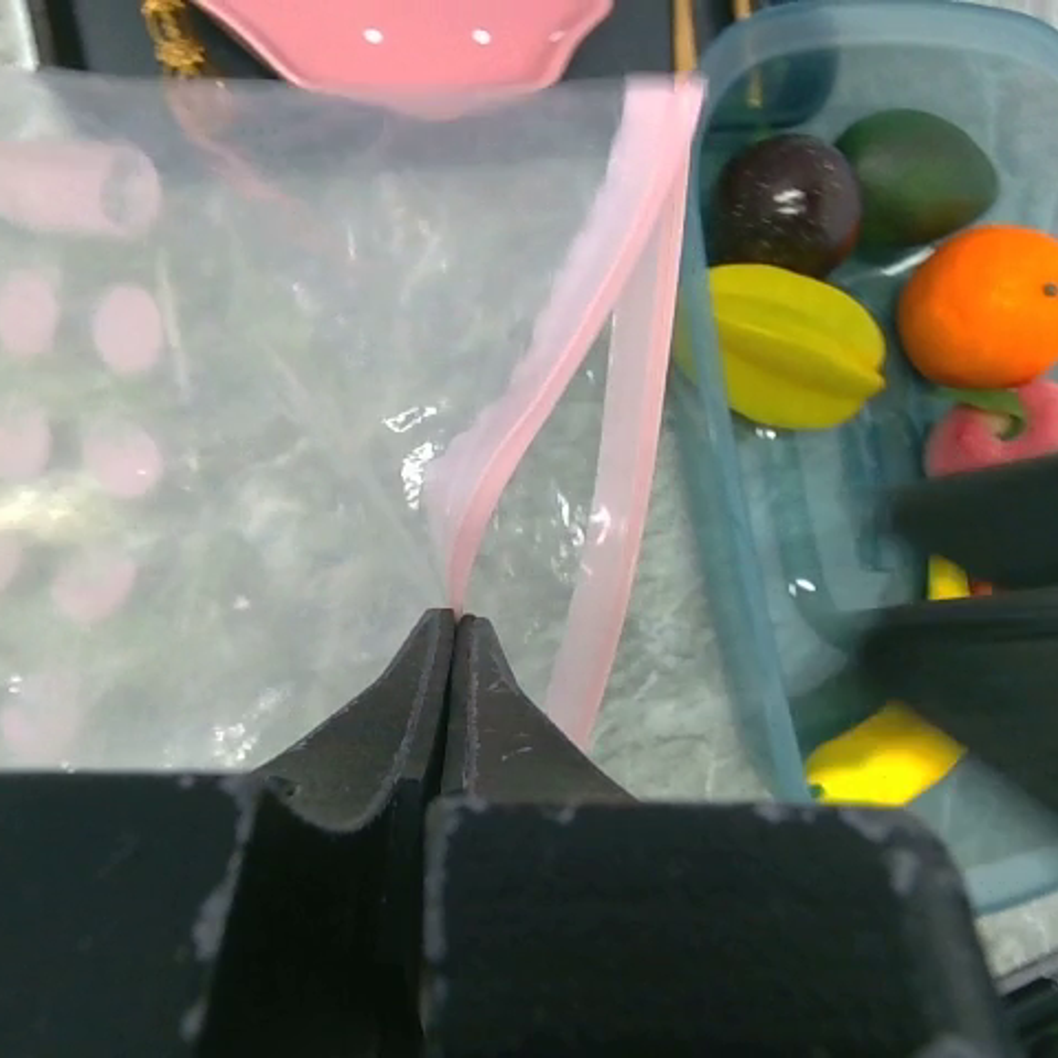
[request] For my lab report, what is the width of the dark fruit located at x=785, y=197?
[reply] 6.0 cm
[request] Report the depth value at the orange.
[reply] 37.3 cm
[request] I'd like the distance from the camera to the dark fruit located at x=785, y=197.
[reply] 35.0 cm
